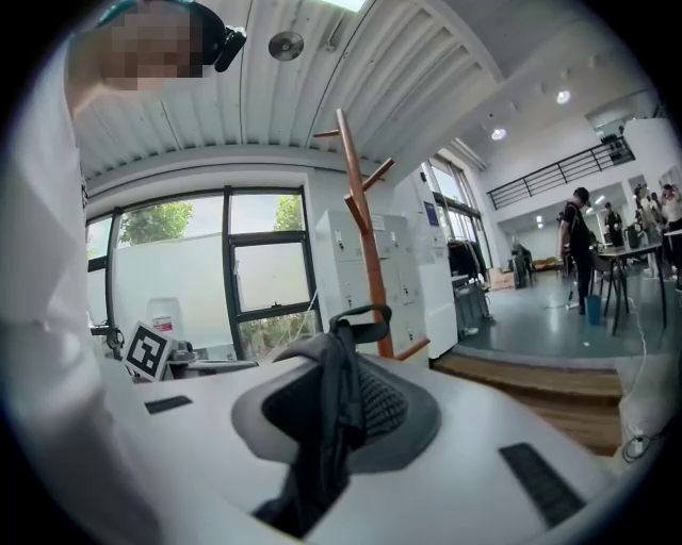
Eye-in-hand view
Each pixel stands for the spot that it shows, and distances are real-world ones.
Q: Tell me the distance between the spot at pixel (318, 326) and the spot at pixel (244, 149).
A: About 219 cm.
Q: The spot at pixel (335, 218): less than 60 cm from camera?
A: No.
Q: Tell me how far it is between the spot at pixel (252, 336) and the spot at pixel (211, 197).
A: About 170 cm.
